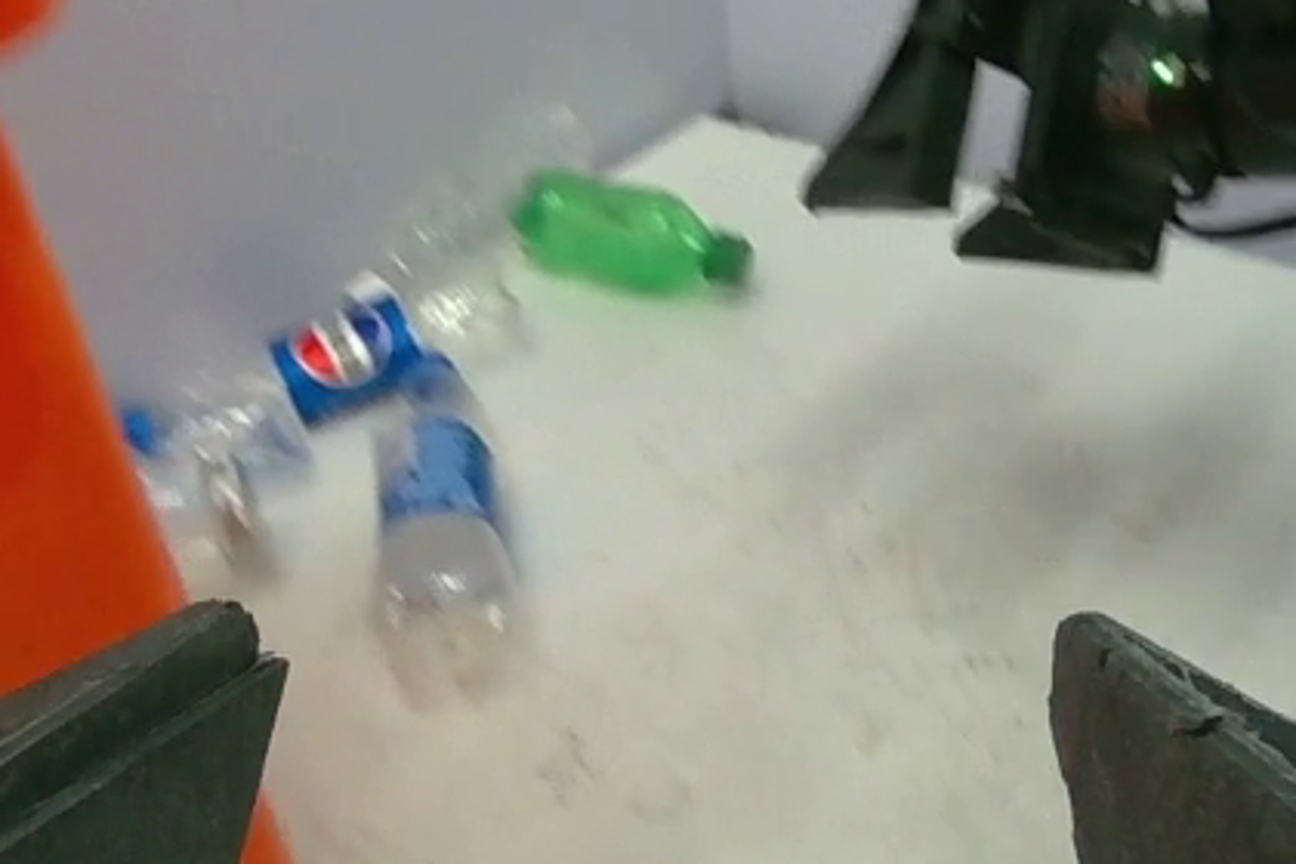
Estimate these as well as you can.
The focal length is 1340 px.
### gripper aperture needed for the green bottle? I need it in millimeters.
62 mm

